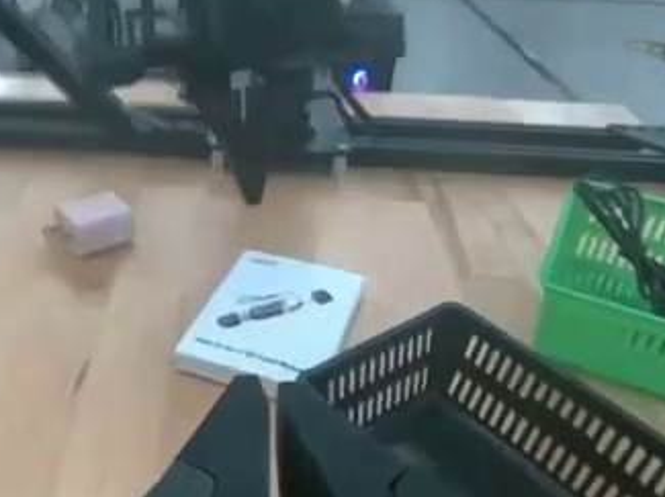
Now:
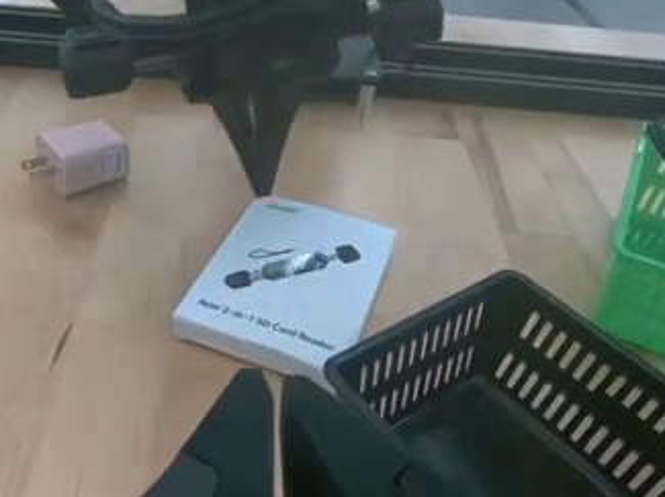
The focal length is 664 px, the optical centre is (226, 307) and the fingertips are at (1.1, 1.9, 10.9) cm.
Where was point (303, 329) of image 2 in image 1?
[283, 359]
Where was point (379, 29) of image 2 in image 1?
[349, 108]
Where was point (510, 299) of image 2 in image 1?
[453, 325]
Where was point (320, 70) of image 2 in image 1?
[297, 144]
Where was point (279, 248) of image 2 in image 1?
[263, 294]
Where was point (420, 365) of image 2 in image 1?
[381, 381]
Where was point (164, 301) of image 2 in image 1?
[167, 341]
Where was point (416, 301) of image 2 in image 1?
[382, 334]
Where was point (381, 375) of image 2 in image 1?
[347, 389]
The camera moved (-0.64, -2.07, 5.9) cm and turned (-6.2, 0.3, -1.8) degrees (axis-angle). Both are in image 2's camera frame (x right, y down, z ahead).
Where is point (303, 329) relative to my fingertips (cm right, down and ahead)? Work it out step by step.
Match in image 1: (283, 359)
Lens distortion: small
With the camera's turn undone = (283, 359) rotated by (6.2, -0.3, 1.8) degrees = (279, 289)
Shift in y = 289 - 329 = -40 px
Pixels from centre = 289 - 307 = -18 px
Depth = (focal length · move down - pixels from centre · move ahead) / shift = (664 · (-2.07) - (-18) · 5.9) / (-40) = (-1374.48 - (-106.2)) / (-40) = -1268.28 / (-40) = 31.7 cm
Right of the camera = (x - centre x) · depth / focal length = (303 - 226) · 31.7 / 664 = 3.7 cm
Down from the camera = (y - centre y) · depth / focal length = (329 - 307) · 31.7 / 664 = 1.1 cm
Offset = (right, down, depth) - fingertips = (3.7, 1.1, 31.7) - (1.1, 1.9, 10.9) = (2.6, -0.8, 20.8) cm
If I closed now, would that point be between the fingertips? no
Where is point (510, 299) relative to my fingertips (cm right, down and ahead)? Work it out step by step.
Match in image 1: (453, 325)
Lens distortion: small
With the camera's turn undone = (453, 325) rotated by (6.2, -0.3, 1.8) degrees = (450, 260)
Shift in x = 450 - 510 = -60 px
Pixels from centre = 450 - 226 = 224 px
Depth = (focal length · move right - pixels from centre · move ahead) / shift = (664 · (-0.64) - 224 · 5.9) / (-60) = (-424.96 - 1321.6) / (-60) = -1746.56 / (-60) = 29.1 cm
Right of the camera = (x - centre x) · depth / focal length = (510 - 226) · 29.1 / 664 = 12.4 cm
Down from the camera = (y - centre y) · depth / focal length = (299 - 307) · 29.1 / 664 = -0.4 cm
Offset = (right, down, depth) - fingertips = (12.4, -0.4, 29.1) - (1.1, 1.9, 10.9) = (11.3, -2.3, 18.2) cm
If I closed now, would that point be between the fingertips? no
